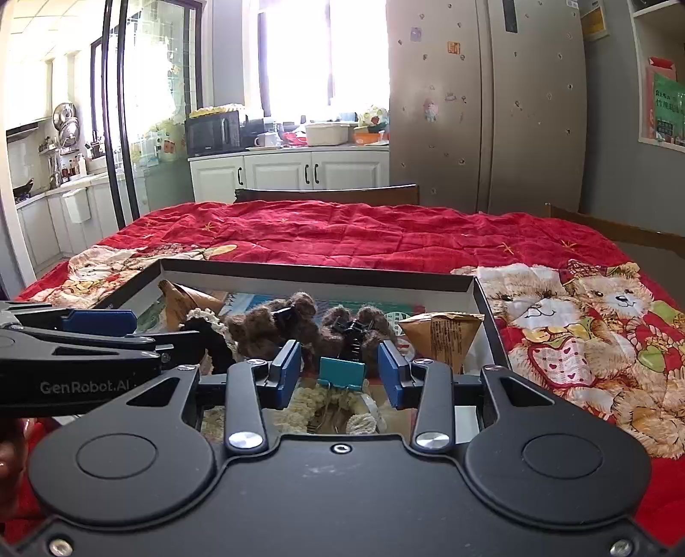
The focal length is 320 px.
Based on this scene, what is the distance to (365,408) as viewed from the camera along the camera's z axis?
15.5cm

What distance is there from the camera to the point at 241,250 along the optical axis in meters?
0.422

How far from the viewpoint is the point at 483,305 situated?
0.719 feet

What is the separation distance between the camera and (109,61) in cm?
115.9

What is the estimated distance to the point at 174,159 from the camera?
1.955 meters

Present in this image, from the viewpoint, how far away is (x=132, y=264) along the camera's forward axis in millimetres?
398

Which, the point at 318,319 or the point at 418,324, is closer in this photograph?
the point at 418,324

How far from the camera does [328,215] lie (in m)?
0.526

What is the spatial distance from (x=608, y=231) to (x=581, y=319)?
1.645 feet

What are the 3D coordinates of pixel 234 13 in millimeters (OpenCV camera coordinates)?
(-805, -1938, 1720)

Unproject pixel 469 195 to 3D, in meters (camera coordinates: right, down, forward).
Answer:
(0.549, -0.320, 1.268)

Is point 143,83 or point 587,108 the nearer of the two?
point 587,108

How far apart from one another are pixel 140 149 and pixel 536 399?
2.222 m

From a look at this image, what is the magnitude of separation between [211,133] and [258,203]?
1.601 m

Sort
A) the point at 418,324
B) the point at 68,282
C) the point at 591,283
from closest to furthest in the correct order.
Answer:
the point at 418,324 → the point at 591,283 → the point at 68,282

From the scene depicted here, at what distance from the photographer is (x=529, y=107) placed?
103.9 cm

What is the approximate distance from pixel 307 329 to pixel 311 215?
0.357 meters

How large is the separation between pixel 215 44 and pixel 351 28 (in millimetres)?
1055

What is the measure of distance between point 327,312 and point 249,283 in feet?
0.358

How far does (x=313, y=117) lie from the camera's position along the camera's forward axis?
2.010m

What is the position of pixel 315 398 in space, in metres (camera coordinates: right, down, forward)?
(-0.014, 0.072, 0.169)

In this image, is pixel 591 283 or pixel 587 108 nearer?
pixel 591 283

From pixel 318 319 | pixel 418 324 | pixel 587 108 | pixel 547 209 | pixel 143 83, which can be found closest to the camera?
pixel 418 324
